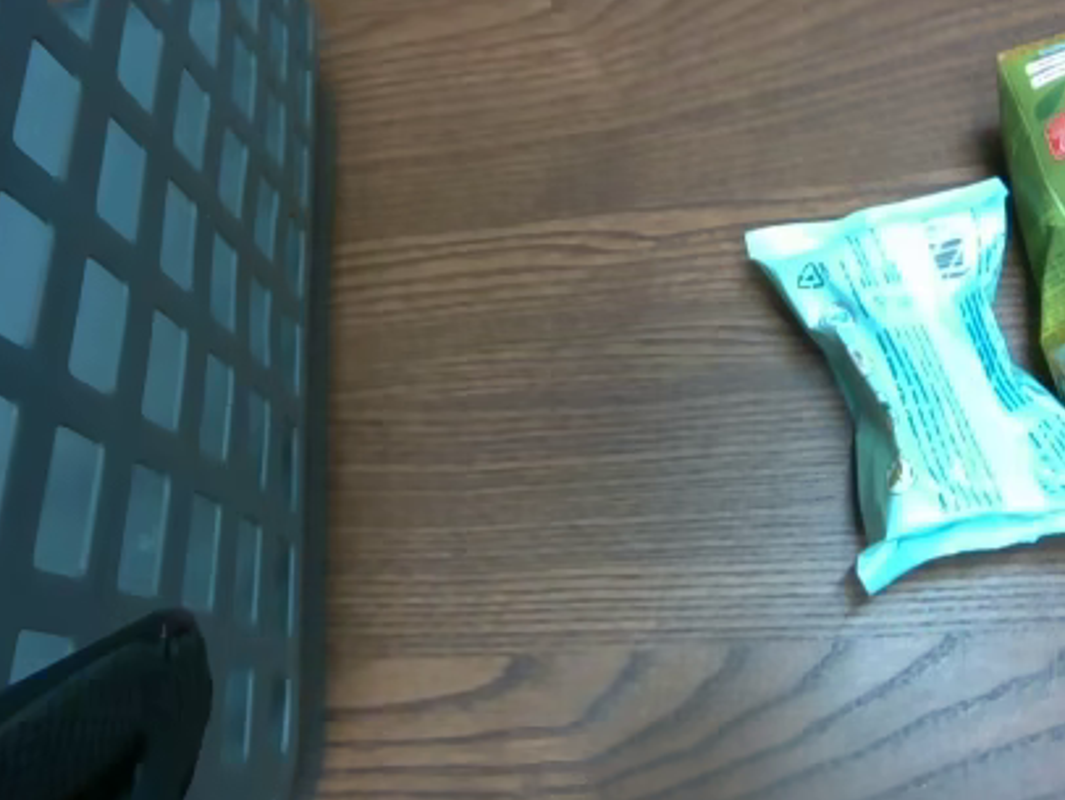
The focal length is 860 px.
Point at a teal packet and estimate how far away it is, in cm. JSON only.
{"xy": [987, 473], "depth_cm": 23.8}
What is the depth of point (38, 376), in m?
0.15
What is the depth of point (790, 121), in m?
0.34
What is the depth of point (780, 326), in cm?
30.4
